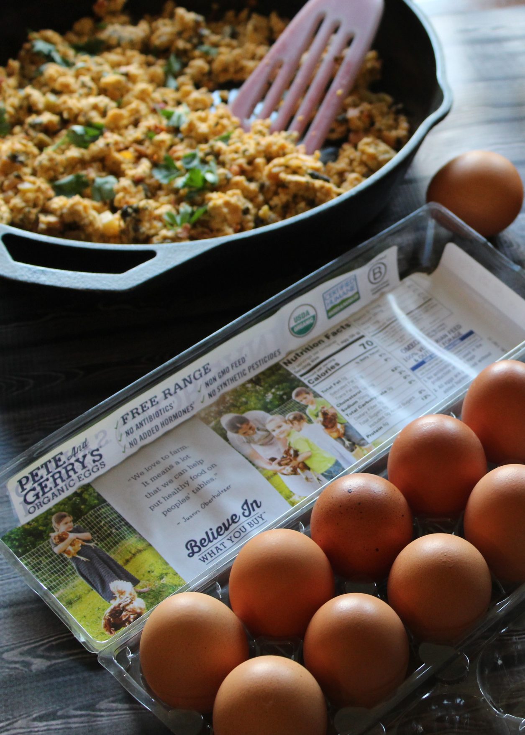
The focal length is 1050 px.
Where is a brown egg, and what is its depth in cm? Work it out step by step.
Position in the image: (190, 649)
Edges: (172, 705), (208, 595)
Apparent size = √((208 − 172)² + (705 − 595)²) = 116 px
True size ≈ 4.8 cm
Depth = focal length × true size / apparent size = 1050 × 4.8 / 116 = 43.4 cm
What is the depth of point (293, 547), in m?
0.45
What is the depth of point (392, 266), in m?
0.62
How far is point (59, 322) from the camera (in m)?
0.62
